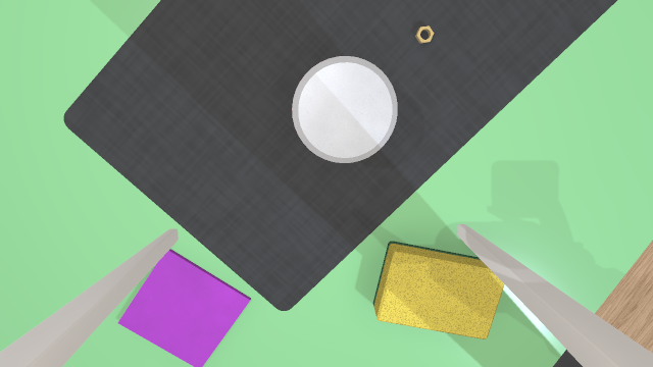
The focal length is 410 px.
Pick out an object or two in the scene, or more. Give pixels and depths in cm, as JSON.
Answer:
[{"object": "sponge", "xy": [437, 291], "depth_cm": 38.0}, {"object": "can", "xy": [344, 109], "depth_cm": 25.1}, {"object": "tile", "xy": [184, 309], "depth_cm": 40.6}, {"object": "nut", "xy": [430, 35], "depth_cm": 35.4}]

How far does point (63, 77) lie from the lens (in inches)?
14.20

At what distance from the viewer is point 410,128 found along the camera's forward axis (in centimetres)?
37.7

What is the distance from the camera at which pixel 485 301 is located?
1.257 ft

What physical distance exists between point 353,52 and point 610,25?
228 mm

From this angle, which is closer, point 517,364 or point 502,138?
point 502,138

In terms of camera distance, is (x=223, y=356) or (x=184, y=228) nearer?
(x=184, y=228)

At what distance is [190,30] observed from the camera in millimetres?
354

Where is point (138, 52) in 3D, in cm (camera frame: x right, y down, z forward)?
(-16.4, -11.4, 35.7)

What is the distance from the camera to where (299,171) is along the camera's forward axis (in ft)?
1.258

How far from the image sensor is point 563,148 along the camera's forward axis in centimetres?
38.4

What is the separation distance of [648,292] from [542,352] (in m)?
0.965

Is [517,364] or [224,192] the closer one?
[224,192]

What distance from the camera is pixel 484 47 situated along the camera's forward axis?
36.3cm

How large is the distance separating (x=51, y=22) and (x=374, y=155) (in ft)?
0.995

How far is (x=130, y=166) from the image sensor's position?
14.92 inches

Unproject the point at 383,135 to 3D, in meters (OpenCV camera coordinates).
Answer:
(0.035, -0.030, 0.255)

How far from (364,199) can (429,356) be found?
7.27 inches
